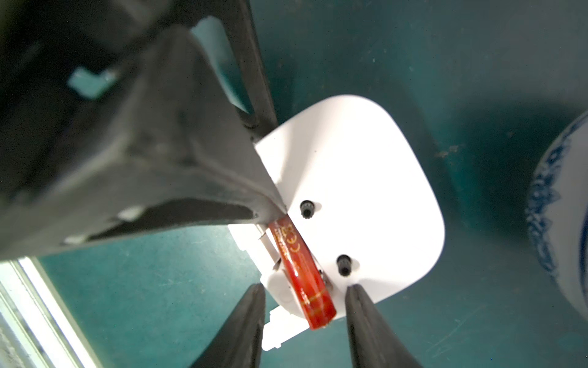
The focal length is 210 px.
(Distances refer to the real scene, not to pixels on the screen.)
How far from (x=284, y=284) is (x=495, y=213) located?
13.5 centimetres

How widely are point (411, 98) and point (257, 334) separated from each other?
0.140 meters

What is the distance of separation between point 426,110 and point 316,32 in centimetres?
7.9

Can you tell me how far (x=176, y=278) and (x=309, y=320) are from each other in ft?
0.372

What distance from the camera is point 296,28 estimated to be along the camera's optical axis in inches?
4.90

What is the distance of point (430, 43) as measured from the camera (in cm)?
11.8

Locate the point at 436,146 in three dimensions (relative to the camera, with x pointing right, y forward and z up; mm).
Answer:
(84, 126, 19)

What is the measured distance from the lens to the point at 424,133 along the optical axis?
0.125 meters

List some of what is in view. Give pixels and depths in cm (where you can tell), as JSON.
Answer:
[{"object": "blue-and-white bowl", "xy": [559, 222]}, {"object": "battery", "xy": [299, 264], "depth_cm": 10.4}]

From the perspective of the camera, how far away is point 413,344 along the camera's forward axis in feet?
0.481

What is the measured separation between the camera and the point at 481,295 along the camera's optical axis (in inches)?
5.39

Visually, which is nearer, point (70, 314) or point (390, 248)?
point (390, 248)

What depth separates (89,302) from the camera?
16.9cm

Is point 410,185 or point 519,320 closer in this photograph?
point 410,185

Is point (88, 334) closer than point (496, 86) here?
No

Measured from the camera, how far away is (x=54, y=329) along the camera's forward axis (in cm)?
17.5

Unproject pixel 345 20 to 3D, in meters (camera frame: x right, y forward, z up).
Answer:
(0.028, 0.121, 0.087)

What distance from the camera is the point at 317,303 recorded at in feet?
0.334
